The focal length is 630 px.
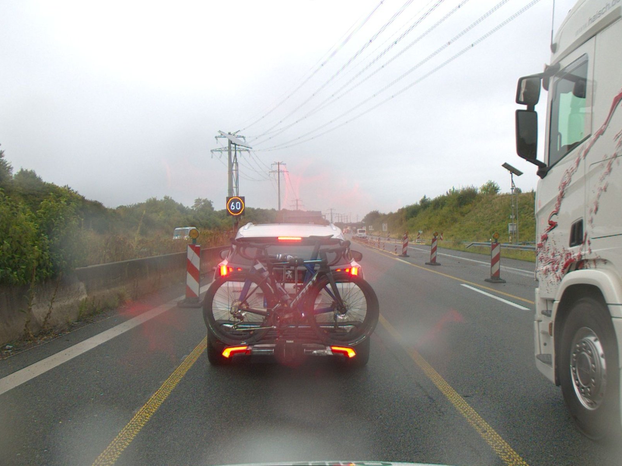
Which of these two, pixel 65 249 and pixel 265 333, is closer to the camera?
pixel 265 333

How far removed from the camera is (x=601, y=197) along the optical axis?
4679mm

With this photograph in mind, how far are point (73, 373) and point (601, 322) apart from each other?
5.11m

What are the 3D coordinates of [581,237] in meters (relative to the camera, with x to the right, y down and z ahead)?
(2.18, 0.04, 5.06)

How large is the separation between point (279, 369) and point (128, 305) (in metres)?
7.54

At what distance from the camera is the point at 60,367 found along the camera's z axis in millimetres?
6890

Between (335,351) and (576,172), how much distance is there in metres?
2.53

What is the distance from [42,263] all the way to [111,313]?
8.64 ft

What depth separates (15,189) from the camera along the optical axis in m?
68.7

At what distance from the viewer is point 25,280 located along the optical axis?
831cm

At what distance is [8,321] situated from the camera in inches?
323

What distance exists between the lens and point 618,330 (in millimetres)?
4435

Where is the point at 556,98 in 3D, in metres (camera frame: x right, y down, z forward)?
(1.91, -1.00, 4.88)

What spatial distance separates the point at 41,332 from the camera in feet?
28.6

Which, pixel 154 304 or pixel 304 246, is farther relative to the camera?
pixel 154 304

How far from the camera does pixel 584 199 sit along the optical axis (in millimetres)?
4969

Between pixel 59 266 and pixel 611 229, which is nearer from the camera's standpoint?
pixel 611 229

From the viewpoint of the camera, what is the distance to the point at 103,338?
8.82 meters

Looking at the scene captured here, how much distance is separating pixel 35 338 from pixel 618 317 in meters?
7.22

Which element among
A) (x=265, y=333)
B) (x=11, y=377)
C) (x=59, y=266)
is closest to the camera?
(x=265, y=333)

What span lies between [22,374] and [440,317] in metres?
7.09

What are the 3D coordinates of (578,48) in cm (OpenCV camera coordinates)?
(222, -146, 521)

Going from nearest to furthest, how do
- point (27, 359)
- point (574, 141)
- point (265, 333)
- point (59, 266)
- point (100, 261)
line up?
point (574, 141) → point (265, 333) → point (27, 359) → point (59, 266) → point (100, 261)
